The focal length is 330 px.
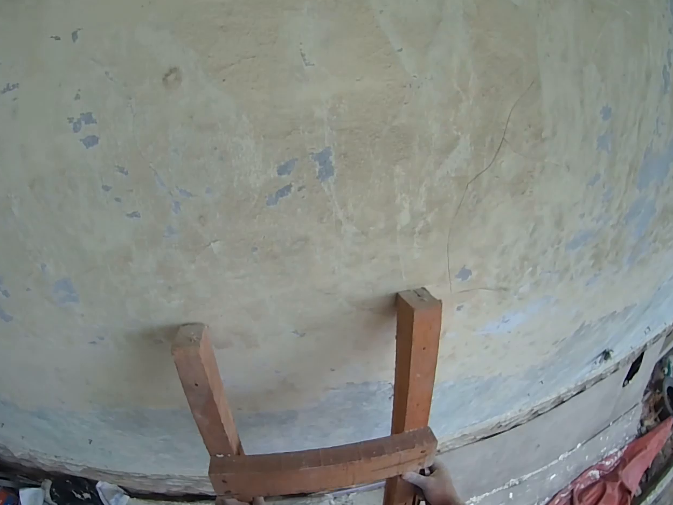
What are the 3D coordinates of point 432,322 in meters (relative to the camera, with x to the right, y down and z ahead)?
(0.119, 0.084, 0.390)

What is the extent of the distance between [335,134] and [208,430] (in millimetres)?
390

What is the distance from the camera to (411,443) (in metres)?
0.414

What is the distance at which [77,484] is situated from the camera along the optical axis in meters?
1.043

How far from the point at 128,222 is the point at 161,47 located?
0.581ft

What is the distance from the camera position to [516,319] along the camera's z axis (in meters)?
0.574

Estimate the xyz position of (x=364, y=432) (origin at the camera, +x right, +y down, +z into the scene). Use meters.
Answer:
(0.089, 0.516, 0.855)

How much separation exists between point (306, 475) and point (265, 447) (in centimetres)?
57.7

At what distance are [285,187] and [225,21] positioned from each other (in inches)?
6.38

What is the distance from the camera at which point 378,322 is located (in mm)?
471

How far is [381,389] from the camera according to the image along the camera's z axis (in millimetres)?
648

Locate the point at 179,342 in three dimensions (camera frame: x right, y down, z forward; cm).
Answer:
(-18.4, 10.7, 35.0)

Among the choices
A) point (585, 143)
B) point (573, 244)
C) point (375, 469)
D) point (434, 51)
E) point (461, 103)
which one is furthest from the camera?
point (573, 244)

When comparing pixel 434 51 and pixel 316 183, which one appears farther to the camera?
pixel 316 183

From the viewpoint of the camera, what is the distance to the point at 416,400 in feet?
1.381

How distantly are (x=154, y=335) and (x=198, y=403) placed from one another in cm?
12.0

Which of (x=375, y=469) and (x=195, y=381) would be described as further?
(x=375, y=469)

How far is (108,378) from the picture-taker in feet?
1.531

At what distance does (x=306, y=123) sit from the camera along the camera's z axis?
270 mm

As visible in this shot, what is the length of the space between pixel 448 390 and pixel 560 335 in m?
0.346

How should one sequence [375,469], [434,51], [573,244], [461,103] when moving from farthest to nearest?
[573,244], [375,469], [461,103], [434,51]

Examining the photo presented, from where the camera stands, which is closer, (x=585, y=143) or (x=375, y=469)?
(x=585, y=143)

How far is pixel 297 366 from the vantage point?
1.685 ft
